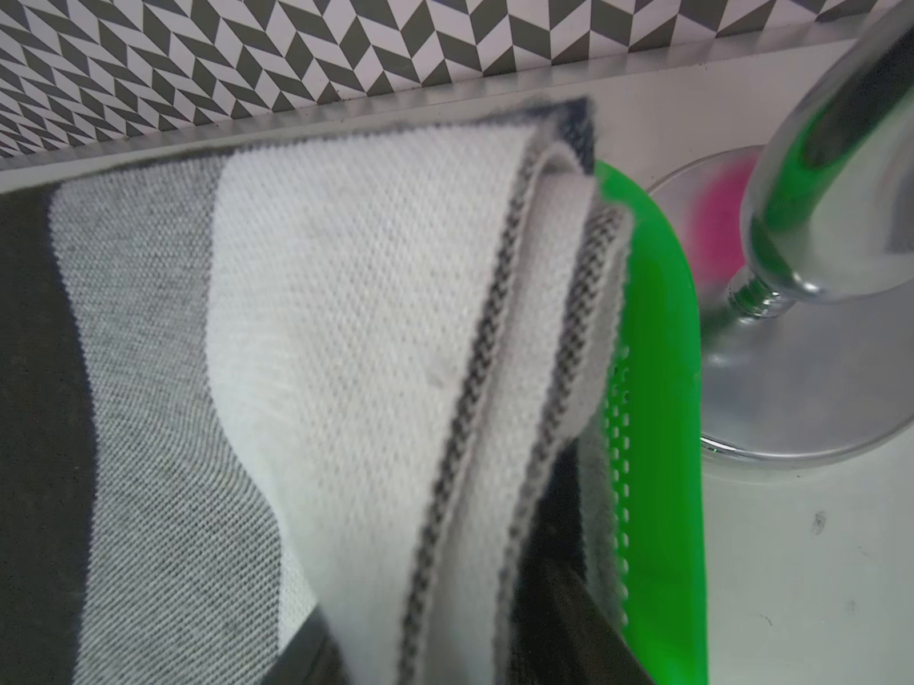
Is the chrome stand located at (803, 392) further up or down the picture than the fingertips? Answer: up
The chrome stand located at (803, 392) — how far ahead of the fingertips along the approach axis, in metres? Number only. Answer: 0.09
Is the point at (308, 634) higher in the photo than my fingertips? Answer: no
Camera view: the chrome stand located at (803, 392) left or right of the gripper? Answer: right
